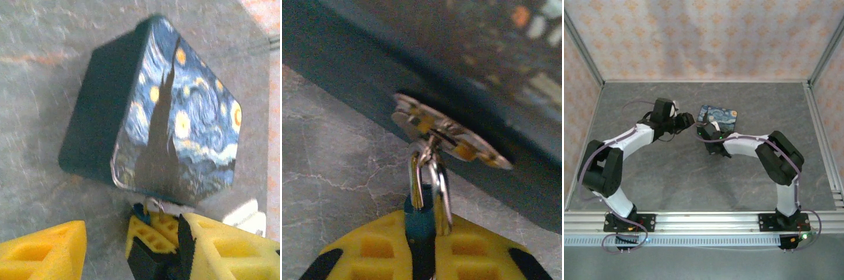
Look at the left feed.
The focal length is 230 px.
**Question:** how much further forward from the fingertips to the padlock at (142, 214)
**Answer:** About 11.2 centimetres

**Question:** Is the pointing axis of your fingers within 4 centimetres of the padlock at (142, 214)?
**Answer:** No

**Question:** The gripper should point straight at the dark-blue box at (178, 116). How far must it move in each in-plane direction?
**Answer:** Right by 3.7 centimetres, then up by 1.0 centimetres

